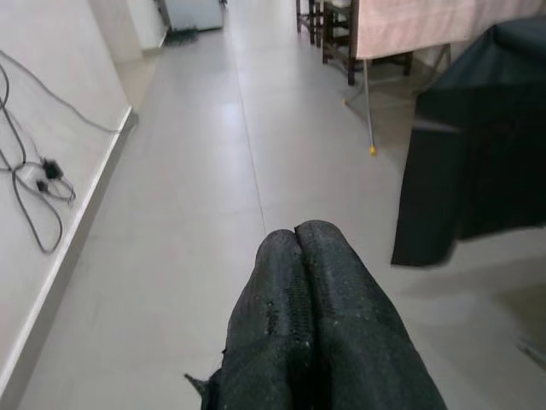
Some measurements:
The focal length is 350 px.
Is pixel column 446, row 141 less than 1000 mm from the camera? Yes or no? yes
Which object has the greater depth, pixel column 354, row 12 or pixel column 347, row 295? pixel column 354, row 12
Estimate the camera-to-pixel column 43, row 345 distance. 890 mm
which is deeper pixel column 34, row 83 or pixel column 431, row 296 pixel column 34, row 83
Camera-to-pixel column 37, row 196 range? 957 mm
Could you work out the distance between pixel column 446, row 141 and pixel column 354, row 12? 597 mm
